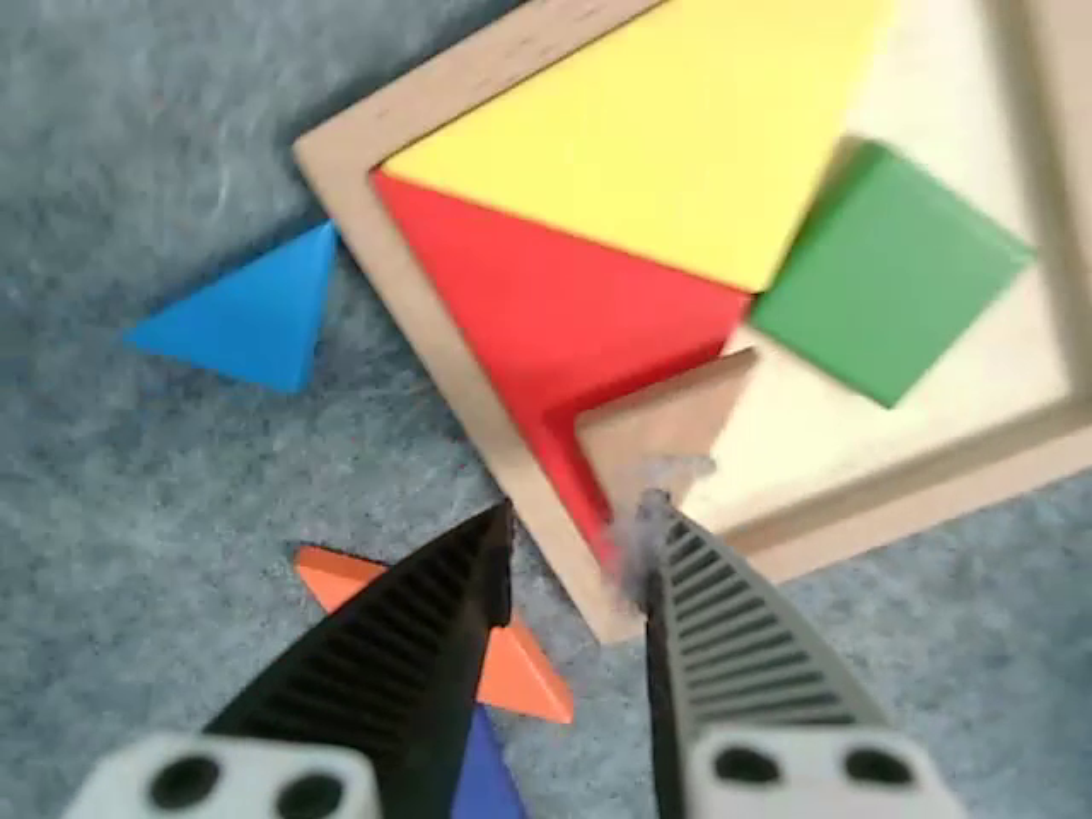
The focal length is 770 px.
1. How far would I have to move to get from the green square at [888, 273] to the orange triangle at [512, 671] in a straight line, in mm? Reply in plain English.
The direct distance between the green square at [888, 273] and the orange triangle at [512, 671] works out to 116 mm.
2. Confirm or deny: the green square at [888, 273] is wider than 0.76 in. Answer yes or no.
Yes
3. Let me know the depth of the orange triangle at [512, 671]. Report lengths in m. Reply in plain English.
The orange triangle at [512, 671] lies at roughly 0.178 m from the camera.
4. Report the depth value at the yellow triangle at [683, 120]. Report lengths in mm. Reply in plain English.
The yellow triangle at [683, 120] has a depth from the camera of 121 mm.
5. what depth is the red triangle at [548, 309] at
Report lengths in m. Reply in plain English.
The distance from the camera to the red triangle at [548, 309] is 0.137 m.
